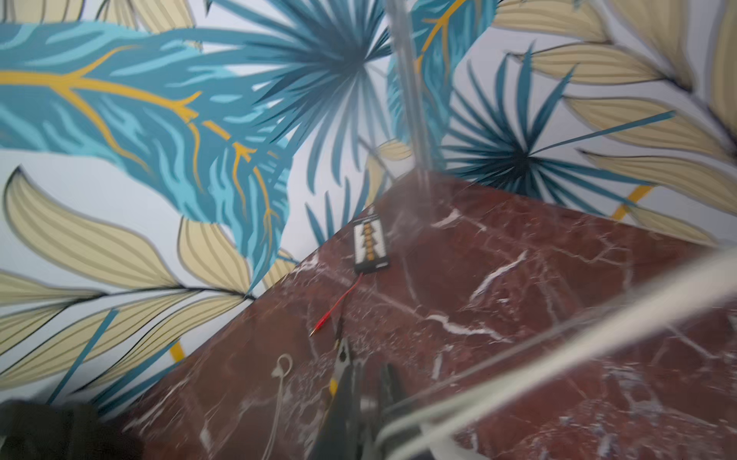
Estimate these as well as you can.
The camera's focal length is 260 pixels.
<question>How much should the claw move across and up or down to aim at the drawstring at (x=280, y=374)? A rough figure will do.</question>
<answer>left by 13 cm / down by 28 cm</answer>
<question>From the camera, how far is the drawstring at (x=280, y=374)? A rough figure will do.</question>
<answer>40 cm</answer>
